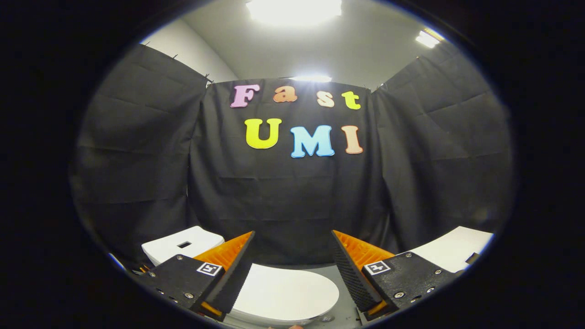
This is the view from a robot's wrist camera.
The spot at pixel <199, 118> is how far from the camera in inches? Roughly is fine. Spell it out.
Forty-five inches
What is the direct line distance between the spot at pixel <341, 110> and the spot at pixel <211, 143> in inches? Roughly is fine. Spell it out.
Forty-nine inches
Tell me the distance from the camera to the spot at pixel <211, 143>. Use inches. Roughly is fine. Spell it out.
Forty-four inches
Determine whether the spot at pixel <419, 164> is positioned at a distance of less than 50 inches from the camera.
Yes
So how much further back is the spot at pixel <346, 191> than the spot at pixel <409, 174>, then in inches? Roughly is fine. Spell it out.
Twelve inches
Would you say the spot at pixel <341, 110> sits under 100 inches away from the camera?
Yes
